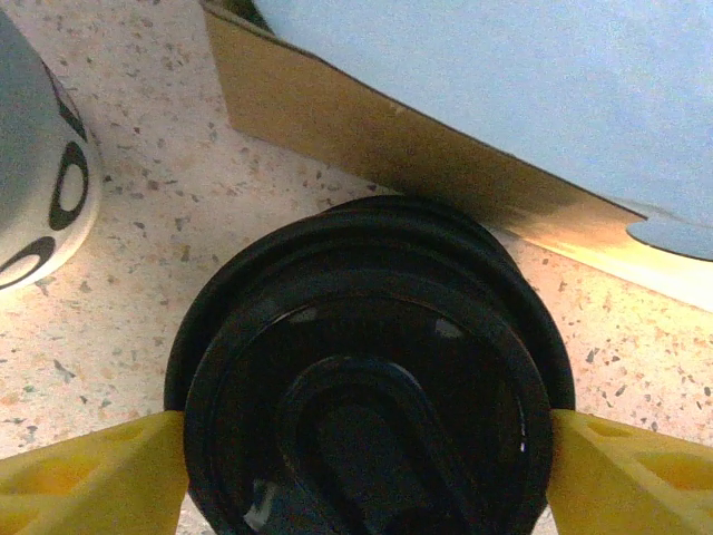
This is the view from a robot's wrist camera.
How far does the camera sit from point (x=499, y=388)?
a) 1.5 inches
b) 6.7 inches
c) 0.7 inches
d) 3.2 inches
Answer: d
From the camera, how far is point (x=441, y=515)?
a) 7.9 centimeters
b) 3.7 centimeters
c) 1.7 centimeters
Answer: a
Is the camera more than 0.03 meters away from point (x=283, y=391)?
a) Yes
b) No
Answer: a
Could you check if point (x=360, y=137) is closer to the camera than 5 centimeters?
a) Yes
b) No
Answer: b
